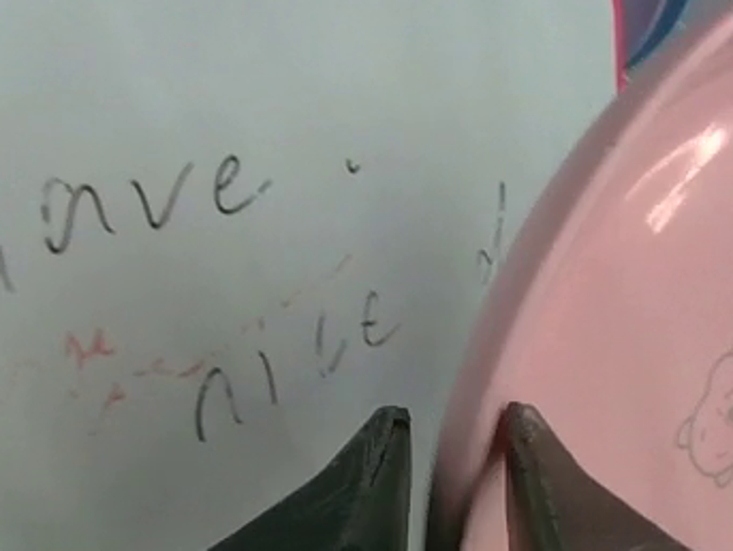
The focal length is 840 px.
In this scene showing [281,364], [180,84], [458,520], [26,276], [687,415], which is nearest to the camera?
[458,520]

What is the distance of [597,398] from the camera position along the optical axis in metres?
0.161

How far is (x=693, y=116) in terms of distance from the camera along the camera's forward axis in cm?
16.0

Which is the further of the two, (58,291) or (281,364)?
(281,364)

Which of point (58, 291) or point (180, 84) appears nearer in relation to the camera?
point (58, 291)

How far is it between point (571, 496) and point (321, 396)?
20.8 centimetres

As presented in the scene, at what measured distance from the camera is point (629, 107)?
0.423ft

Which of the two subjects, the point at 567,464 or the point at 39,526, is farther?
the point at 39,526

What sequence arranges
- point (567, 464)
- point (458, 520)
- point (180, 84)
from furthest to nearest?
point (180, 84) > point (458, 520) > point (567, 464)

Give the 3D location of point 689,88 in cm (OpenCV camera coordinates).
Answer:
(6.1, -3.5, 15.3)

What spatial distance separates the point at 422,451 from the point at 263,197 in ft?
0.424

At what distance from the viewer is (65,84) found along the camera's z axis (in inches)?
8.95

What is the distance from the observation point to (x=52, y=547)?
233 millimetres

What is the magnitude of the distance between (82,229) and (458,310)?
0.167 m

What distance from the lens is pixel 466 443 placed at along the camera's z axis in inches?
5.09

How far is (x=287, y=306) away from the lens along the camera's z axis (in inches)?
11.24

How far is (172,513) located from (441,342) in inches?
5.22

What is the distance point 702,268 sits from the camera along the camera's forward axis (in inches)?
6.78

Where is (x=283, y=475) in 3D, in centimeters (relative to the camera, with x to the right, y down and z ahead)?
(-2.8, 6.9, 28.9)

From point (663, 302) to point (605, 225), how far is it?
2.5 centimetres

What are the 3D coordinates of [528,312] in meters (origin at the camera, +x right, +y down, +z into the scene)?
(0.025, 0.006, 0.124)

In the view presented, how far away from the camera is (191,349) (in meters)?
0.260

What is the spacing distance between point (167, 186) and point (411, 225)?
107 millimetres
